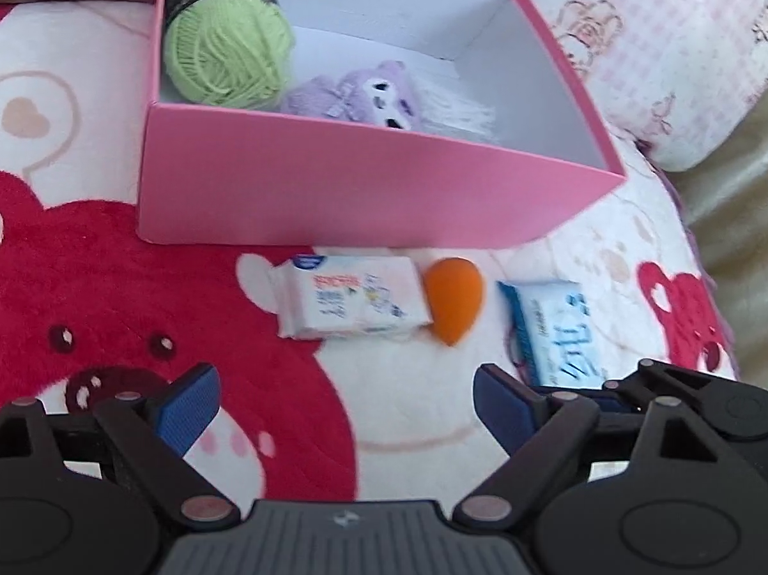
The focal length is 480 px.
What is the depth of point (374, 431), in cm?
24.6
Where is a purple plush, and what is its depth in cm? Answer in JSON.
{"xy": [357, 96], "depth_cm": 29.6}
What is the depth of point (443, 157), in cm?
21.0
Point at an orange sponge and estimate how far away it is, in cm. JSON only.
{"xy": [454, 300], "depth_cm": 27.6}
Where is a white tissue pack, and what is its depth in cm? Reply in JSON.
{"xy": [349, 296], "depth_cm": 25.6}
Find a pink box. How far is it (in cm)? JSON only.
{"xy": [371, 184], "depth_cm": 22.2}
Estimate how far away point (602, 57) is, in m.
0.433
